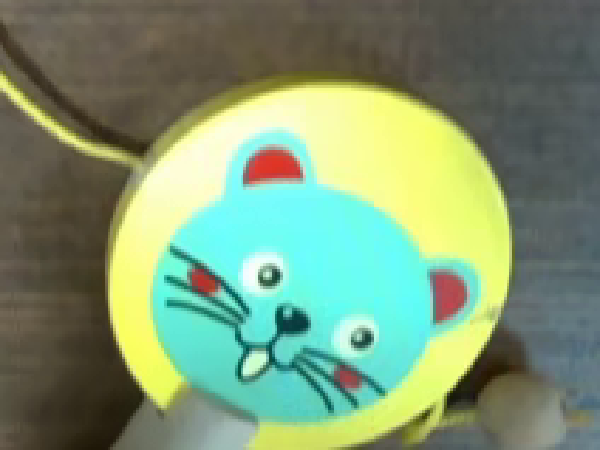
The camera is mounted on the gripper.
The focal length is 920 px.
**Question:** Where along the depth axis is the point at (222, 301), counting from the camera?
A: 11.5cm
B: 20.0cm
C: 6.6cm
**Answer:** A

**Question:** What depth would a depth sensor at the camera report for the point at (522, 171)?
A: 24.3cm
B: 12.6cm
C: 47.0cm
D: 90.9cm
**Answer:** B

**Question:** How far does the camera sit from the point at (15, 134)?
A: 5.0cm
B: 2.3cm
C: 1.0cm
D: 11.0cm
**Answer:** D

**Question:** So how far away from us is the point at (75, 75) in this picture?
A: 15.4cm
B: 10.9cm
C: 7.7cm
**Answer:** B

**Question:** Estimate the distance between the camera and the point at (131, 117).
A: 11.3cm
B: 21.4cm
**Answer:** A

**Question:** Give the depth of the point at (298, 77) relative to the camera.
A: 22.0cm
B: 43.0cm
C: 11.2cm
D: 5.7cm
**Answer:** C

